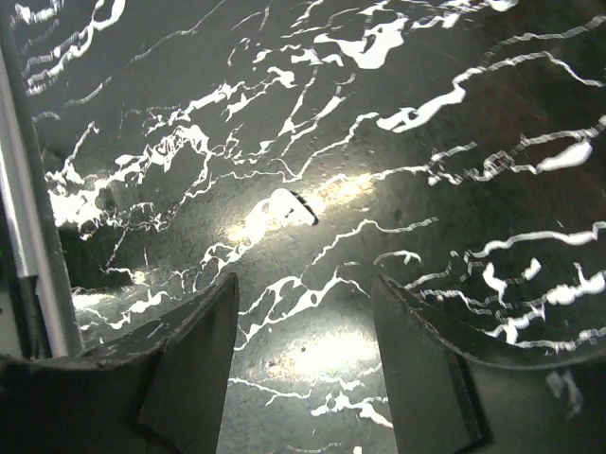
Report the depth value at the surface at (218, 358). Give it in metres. 0.113
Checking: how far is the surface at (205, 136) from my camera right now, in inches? 10.6
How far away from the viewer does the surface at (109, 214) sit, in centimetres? 29.5
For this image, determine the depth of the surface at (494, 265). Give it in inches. 8.2
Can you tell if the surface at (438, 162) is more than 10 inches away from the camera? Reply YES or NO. NO
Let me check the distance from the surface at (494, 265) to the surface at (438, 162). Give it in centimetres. 6.8
